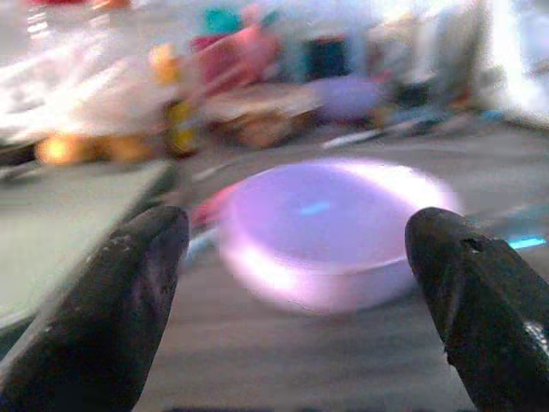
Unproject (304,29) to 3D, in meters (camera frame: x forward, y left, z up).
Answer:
(0.652, -0.050, 0.331)

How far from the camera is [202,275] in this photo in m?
0.270

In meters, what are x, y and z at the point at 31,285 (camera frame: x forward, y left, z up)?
(0.247, 0.174, -0.055)

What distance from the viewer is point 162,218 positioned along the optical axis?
0.284 ft

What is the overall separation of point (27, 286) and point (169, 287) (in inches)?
8.78

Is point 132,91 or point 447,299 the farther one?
point 132,91

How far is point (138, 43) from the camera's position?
47.8 centimetres

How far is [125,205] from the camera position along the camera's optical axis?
35.0 centimetres

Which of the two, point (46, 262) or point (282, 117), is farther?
point (282, 117)

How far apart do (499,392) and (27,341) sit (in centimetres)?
8.1

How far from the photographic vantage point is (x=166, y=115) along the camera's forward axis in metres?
0.491

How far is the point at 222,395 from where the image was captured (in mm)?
188

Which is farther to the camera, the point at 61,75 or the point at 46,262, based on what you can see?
the point at 61,75

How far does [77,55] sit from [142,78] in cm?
9.3

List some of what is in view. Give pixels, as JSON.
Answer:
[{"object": "purple bowl", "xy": [331, 231]}]

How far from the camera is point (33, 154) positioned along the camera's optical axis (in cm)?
49.5

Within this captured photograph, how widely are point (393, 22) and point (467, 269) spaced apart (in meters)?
0.662

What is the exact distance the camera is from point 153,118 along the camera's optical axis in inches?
19.11
